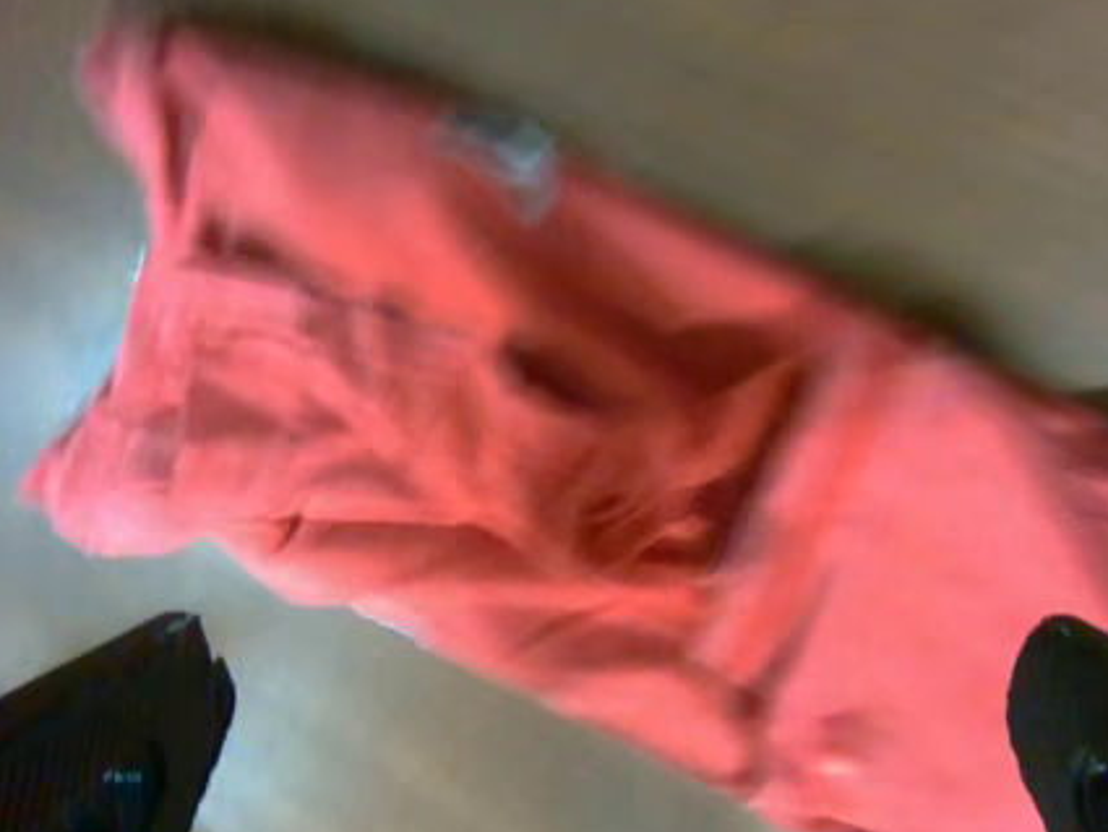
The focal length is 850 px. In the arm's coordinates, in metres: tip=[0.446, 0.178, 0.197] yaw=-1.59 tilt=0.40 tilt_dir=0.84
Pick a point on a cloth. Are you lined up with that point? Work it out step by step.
Cloth: at (522, 421)
Going straight down, the gripper lands at: (788, 439)
Offset right in the image ≈ -0.089 m
Offset up in the image ≈ -0.002 m
Image right, in the arm's axes = (cos(yaw), sin(yaw)) = (cos(-1.59), sin(-1.59)) = (-0.019, -1.000)
Image up, in the arm's axes = (-sin(yaw), cos(yaw)) = (1.000, -0.019)
Move = offset right · image right + offset up · image up = -0.089 · (-0.019, -1.000) + (-0.002) · (1.000, -0.019) = (0.000, 0.089) m
Goal = tip + move = (0.446, 0.178) + (0.000, 0.089) = (0.446, 0.267) m
Distance to move = √(0.000² + 0.089²) = 0.089 m
Lined up (within 0.02 m)? 0.089 ≥ 0.02, so no
